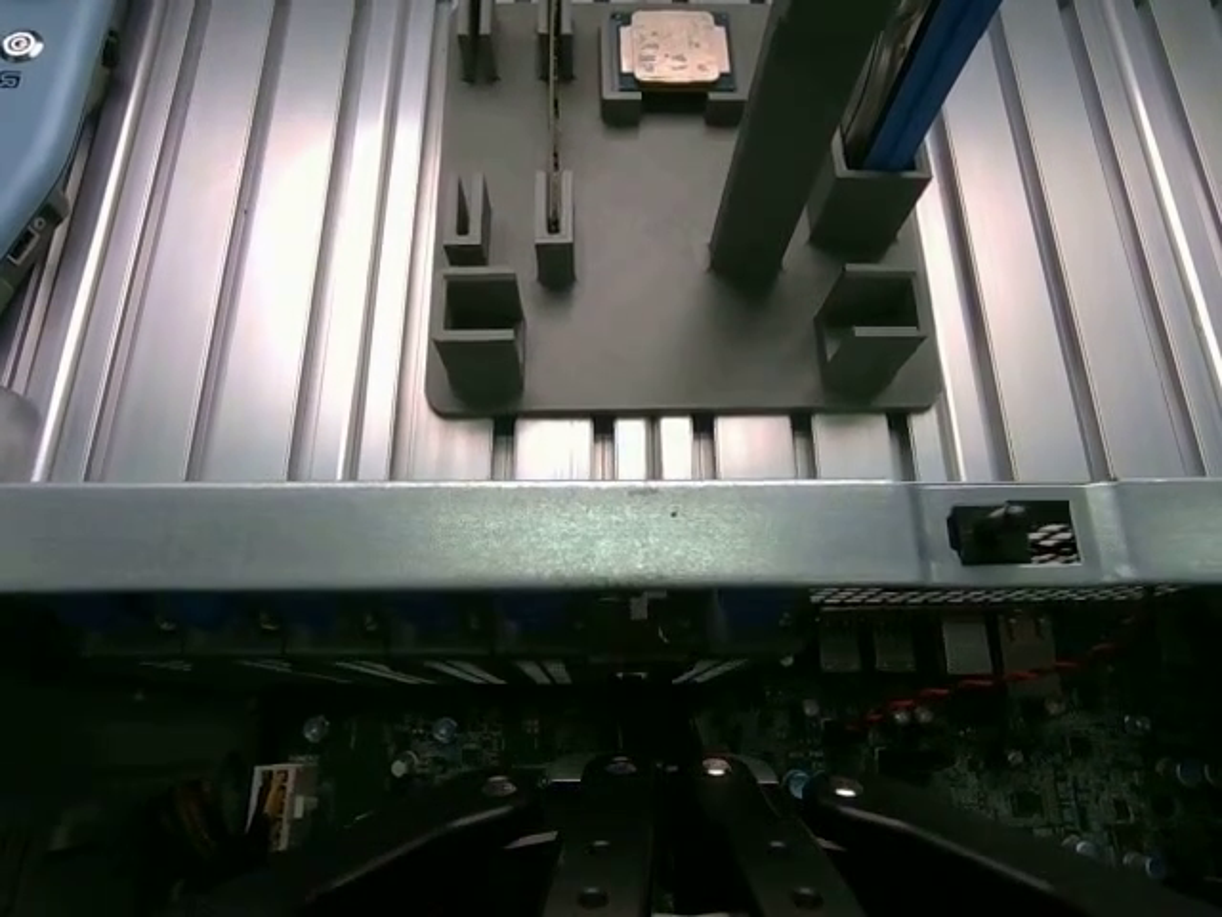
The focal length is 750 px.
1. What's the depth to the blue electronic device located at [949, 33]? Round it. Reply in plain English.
It's 24 cm away.
